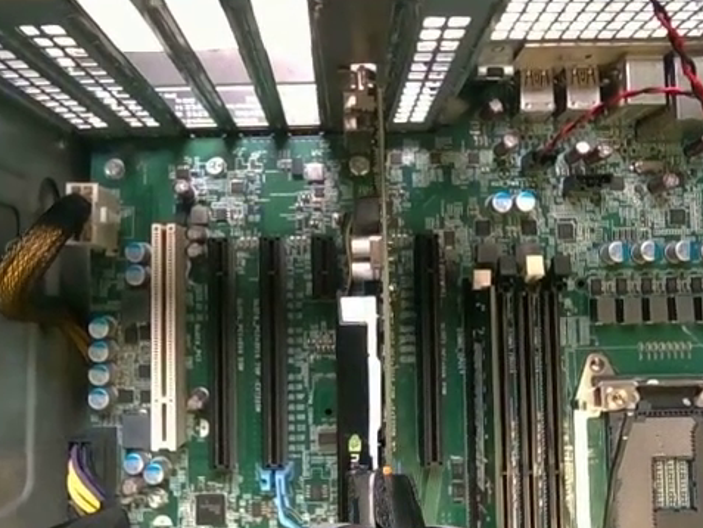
Prompt: What's the z-distance of the CPU socket at pixel <674, 462> from the camera?
Response: 22.9cm

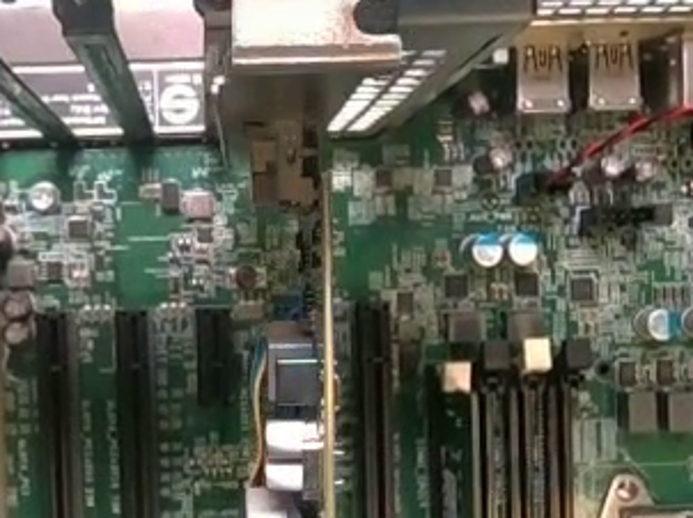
Prompt: What's the z-distance of the motherboard at pixel <170, 244> from the camera?
Response: 23.4cm

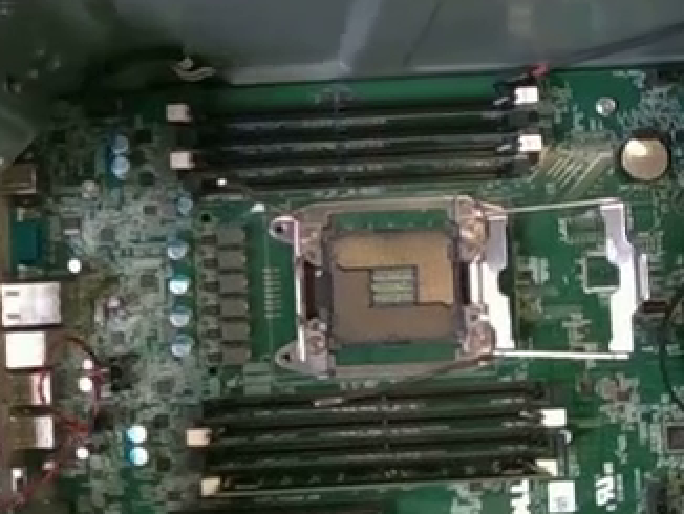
Prompt: What's the z-distance of the point at <70, 160> from the camera?
Response: 35.2cm

